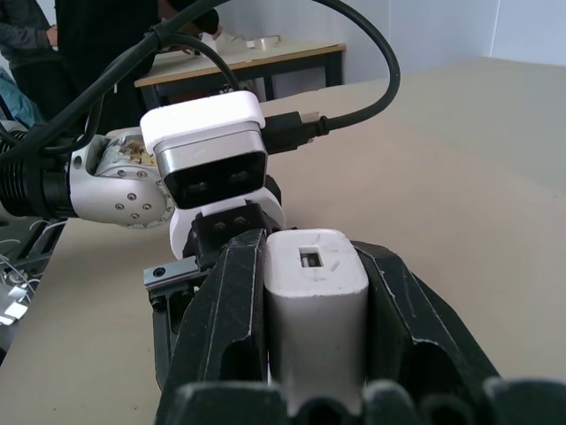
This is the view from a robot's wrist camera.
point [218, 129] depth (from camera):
14 cm
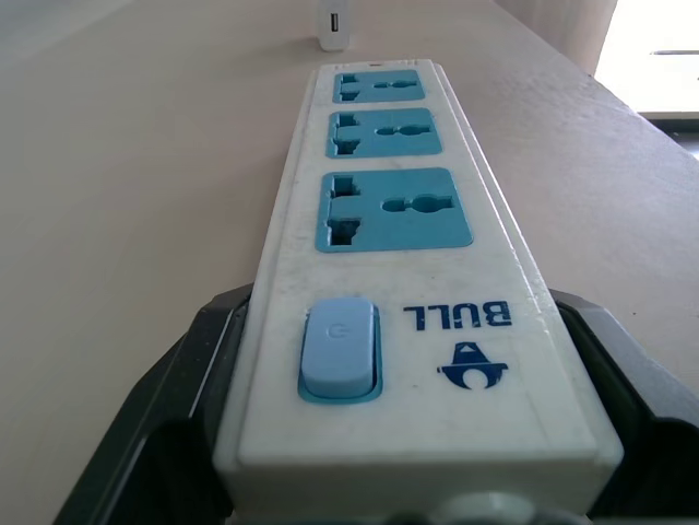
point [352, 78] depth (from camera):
17 cm
